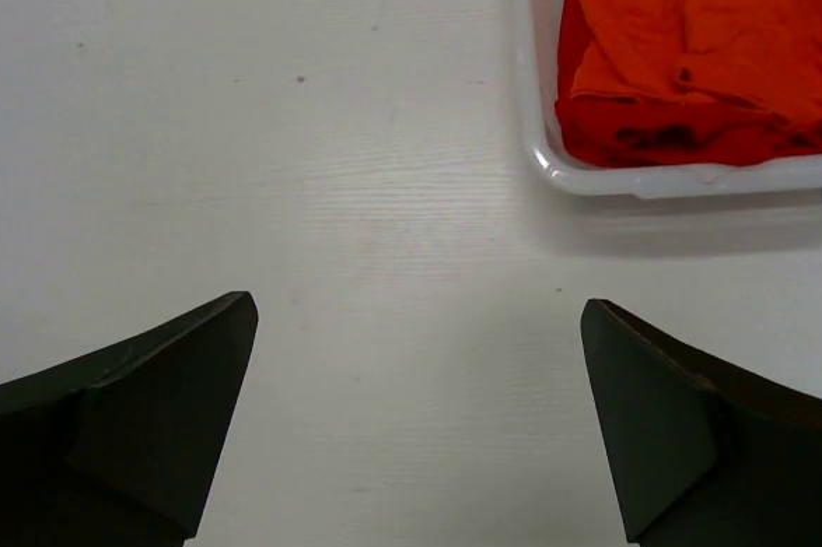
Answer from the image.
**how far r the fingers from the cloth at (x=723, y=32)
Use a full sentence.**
The cloth at (x=723, y=32) is located 12.6 inches from the end effector's fingertips.

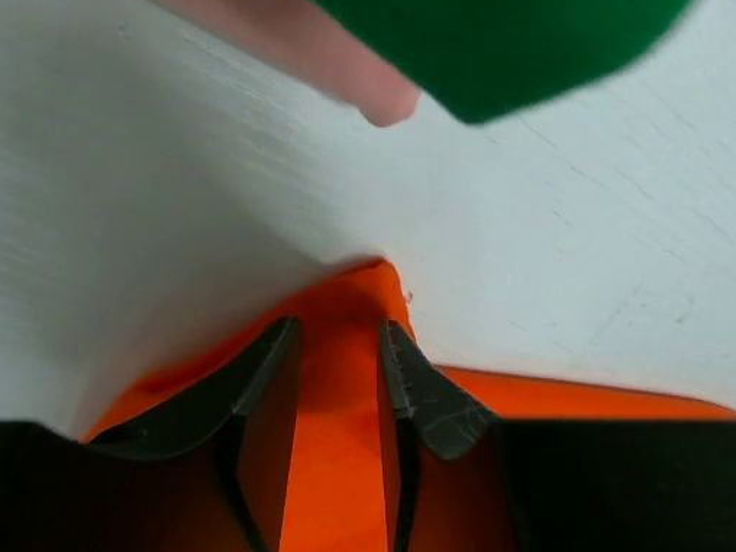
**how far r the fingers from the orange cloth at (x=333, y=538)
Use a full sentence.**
The orange cloth at (x=333, y=538) is located 4.8 inches from the end effector's fingertips.

